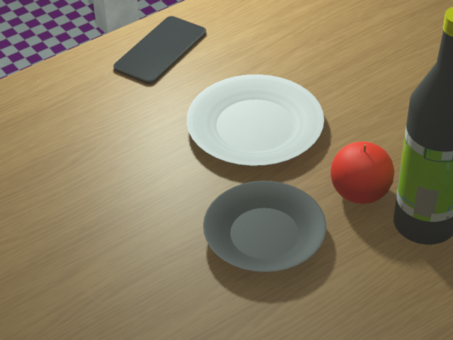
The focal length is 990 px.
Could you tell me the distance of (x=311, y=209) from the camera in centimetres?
119.3

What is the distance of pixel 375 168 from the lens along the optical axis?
1.172 m

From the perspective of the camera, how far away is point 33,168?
1.277 metres

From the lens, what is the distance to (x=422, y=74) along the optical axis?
4.585ft

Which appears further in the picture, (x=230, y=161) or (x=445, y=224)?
(x=230, y=161)

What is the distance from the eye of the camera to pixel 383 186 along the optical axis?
1181 mm

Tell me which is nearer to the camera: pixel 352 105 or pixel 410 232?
pixel 410 232

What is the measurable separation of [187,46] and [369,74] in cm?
26.5

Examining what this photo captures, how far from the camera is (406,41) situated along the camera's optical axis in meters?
1.452

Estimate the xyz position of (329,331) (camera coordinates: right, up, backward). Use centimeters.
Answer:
(11.2, -17.7, -108.3)

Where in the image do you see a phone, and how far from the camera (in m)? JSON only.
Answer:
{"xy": [159, 49], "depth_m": 1.438}

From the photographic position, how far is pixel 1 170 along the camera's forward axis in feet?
4.189

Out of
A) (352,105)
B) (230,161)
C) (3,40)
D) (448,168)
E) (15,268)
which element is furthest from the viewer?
(3,40)

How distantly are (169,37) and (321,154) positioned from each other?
32.1 centimetres

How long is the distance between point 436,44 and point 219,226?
1.576ft

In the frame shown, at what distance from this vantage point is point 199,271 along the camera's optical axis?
114.8 cm

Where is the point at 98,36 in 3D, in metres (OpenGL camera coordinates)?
(-0.365, 0.379, -2.819)

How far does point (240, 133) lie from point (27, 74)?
332 millimetres
